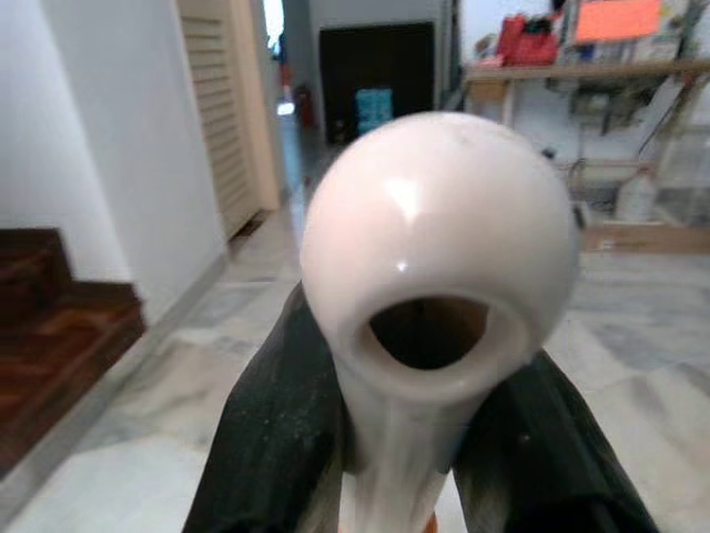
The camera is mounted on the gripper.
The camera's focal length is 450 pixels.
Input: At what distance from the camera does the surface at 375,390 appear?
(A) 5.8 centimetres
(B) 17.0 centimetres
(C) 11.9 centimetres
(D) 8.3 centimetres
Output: (A) 5.8 centimetres
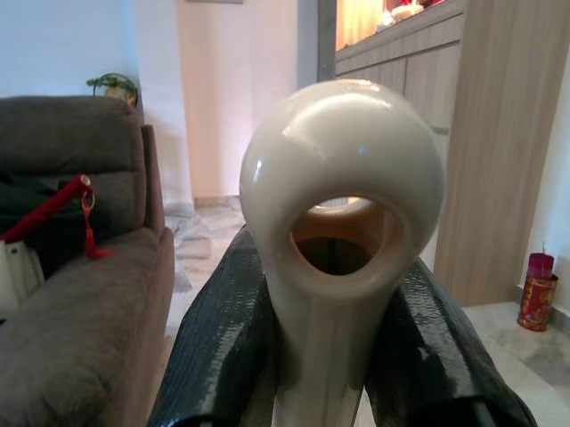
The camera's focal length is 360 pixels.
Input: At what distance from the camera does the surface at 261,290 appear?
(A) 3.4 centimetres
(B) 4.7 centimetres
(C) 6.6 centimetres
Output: (C) 6.6 centimetres
